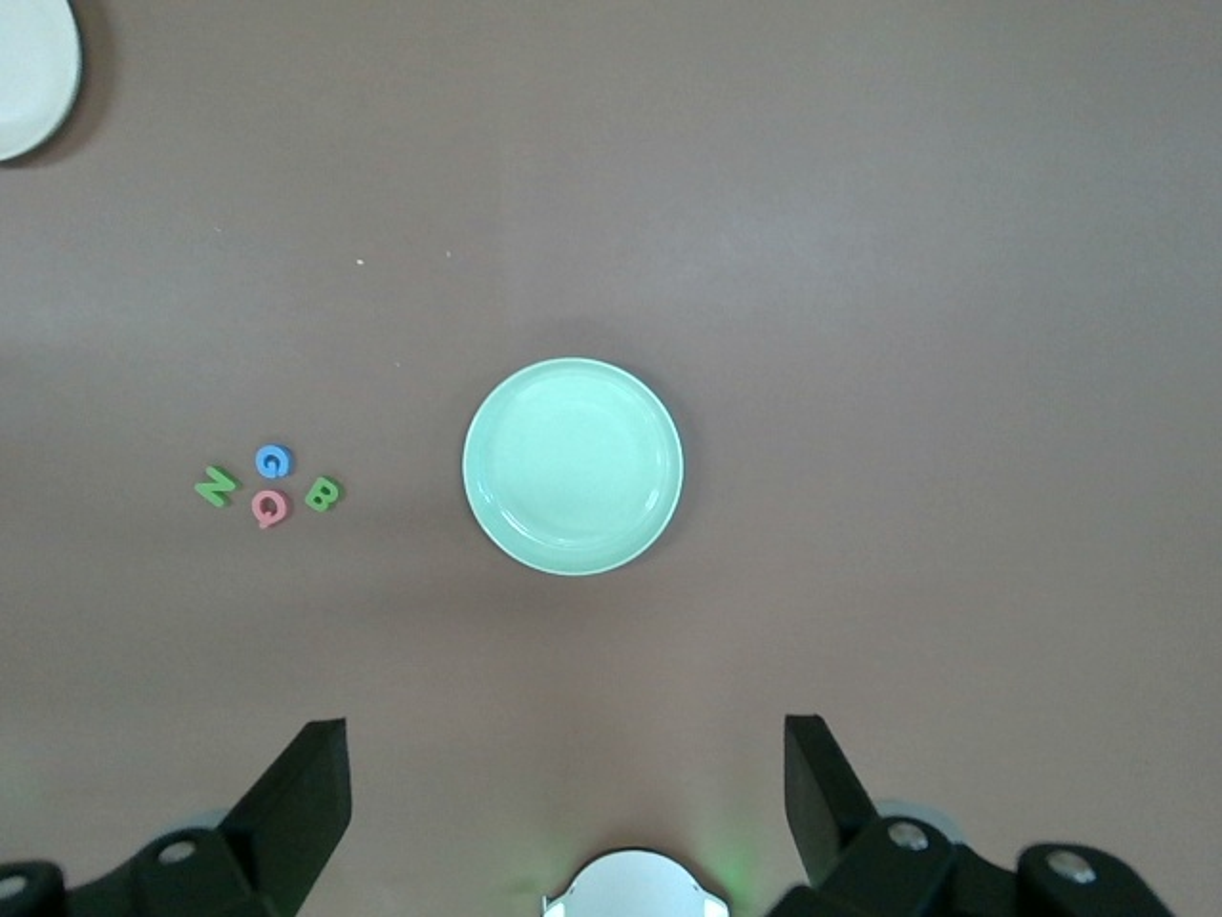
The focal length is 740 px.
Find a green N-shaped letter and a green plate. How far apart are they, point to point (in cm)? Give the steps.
Green N-shaped letter: pixel (222, 486), depth ≈ 70.7 cm
Green plate: pixel (569, 453), depth ≈ 68.9 cm
Difference in the image plane ≈ 33.7 cm
Depth difference = 70.7 - 68.9 = 1.8 cm
Distance = √(difference in the image plane² + depth difference²) = √(33.7² + 1.8²) = 33.7 cm
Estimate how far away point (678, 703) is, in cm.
72.5
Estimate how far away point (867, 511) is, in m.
0.692
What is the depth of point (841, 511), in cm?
69.3
